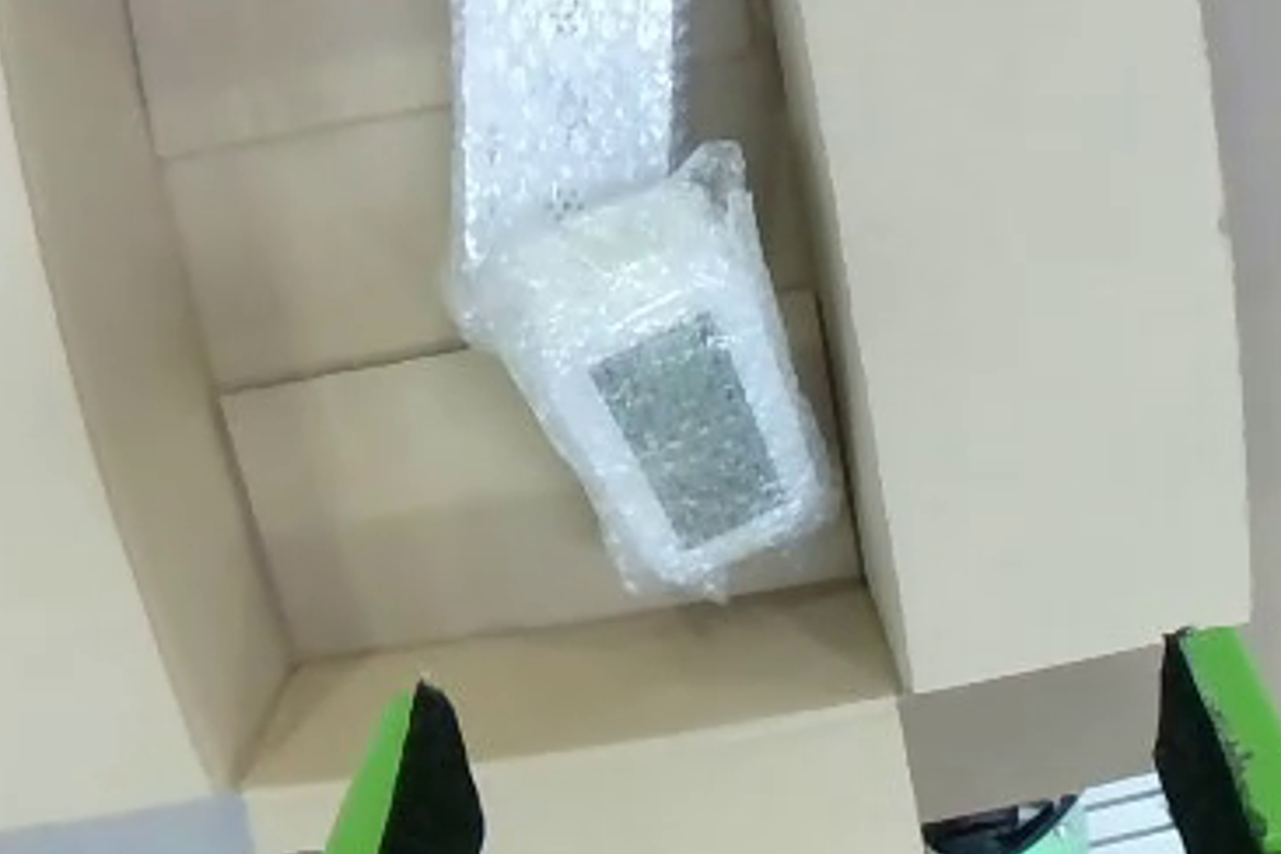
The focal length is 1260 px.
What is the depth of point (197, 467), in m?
0.462
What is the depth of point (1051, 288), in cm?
38.6
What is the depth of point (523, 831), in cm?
43.7
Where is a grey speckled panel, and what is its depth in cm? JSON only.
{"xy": [670, 404], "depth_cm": 40.1}
